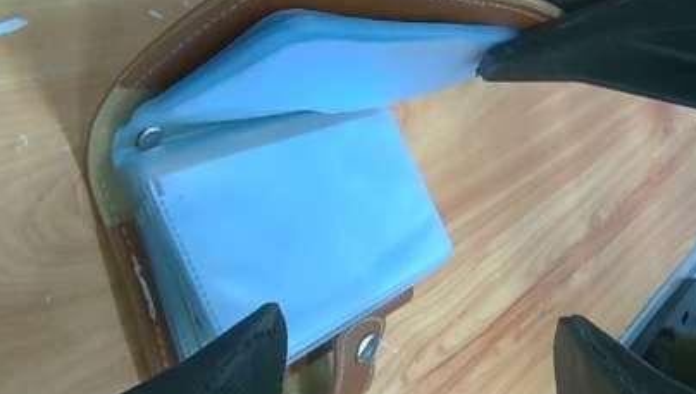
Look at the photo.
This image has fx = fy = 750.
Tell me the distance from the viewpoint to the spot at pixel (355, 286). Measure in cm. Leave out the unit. 21.0
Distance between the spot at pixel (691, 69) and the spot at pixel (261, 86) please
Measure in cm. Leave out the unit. 12.1
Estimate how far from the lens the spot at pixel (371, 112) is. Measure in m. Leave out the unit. 0.232
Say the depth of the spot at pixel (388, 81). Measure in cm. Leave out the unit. 19.3
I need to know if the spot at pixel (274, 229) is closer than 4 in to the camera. no
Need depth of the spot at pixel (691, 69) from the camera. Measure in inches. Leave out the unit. 8.0
